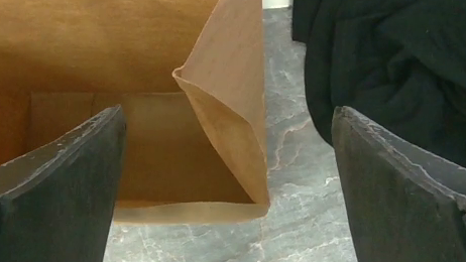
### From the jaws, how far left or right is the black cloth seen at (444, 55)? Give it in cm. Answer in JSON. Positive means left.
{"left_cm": -18.5}

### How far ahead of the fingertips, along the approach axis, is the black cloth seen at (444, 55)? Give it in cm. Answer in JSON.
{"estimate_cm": 16.5}

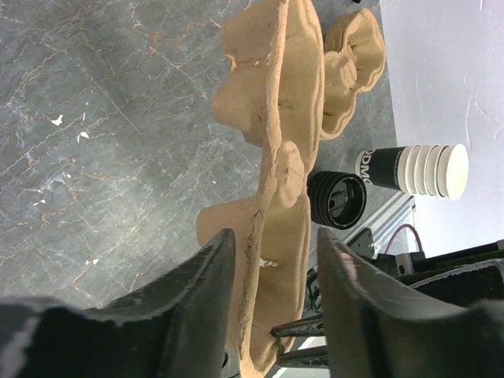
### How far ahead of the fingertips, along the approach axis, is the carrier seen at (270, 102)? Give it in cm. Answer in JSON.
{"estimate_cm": 5.3}

